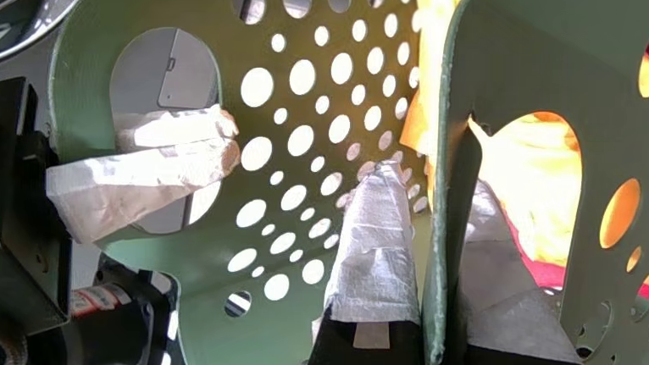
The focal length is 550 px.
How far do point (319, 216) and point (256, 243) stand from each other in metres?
0.038

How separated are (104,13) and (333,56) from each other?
0.104 meters

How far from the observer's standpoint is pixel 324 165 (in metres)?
0.283

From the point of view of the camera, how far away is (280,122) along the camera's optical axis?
26.0cm

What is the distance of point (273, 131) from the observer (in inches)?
10.27

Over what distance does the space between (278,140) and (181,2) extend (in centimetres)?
7.6

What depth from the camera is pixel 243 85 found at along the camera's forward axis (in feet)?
0.799

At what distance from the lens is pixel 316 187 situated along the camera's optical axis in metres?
0.284

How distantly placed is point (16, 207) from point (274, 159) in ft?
0.353

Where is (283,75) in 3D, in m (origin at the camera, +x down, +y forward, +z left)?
(-0.048, 0.252, 0.018)

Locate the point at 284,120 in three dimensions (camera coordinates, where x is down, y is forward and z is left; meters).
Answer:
(-0.029, 0.261, 0.018)

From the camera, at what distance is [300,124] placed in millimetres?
267

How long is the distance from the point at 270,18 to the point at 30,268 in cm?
13.8

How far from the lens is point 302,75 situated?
0.846 ft

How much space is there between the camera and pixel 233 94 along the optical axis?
9.56 inches

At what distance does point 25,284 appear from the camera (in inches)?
8.57

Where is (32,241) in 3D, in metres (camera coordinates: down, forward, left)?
(0.024, 0.225, 0.114)
